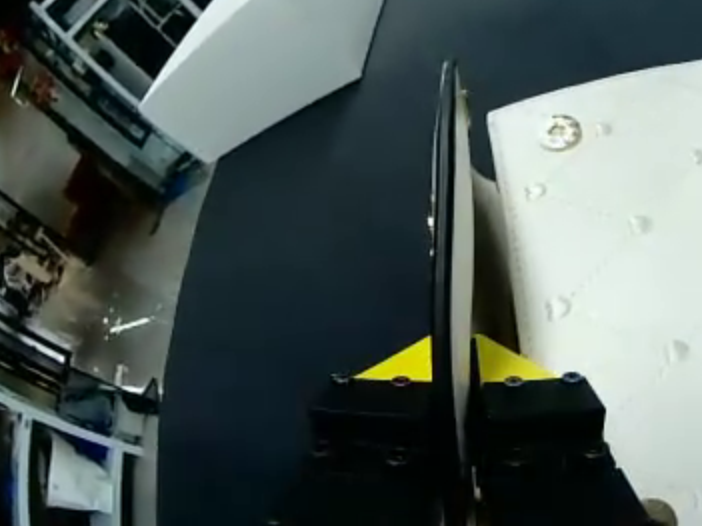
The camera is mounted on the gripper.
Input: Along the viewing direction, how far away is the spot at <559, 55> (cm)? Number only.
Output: 26.5
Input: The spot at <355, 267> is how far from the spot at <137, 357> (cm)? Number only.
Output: 286.0
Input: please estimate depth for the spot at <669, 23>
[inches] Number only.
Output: 8.1
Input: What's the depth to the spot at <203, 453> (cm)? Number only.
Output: 35.4
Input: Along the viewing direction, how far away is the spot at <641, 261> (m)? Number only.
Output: 0.119
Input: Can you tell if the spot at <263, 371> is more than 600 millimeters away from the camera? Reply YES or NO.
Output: NO
